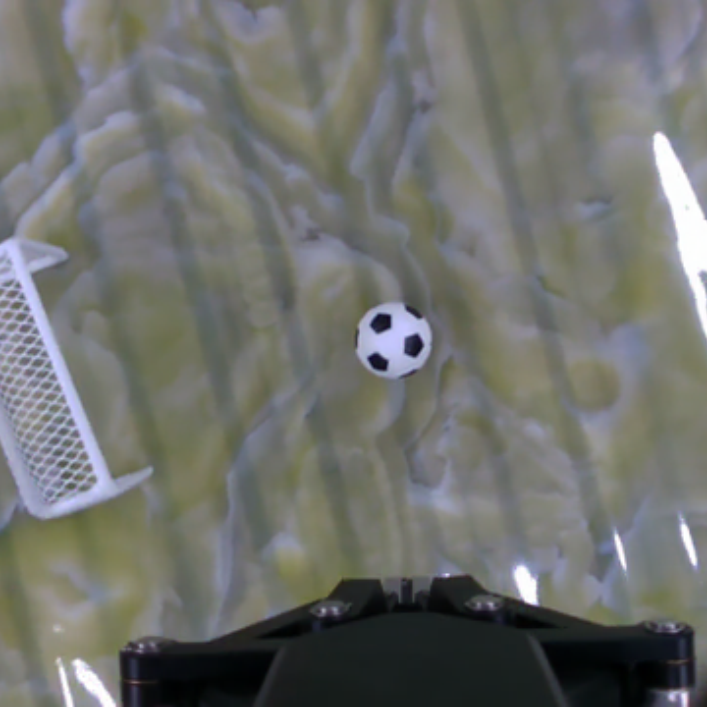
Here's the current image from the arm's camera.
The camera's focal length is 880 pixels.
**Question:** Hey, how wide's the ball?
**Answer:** 3.4 centimeters.

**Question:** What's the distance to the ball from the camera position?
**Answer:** 39.5 centimeters.

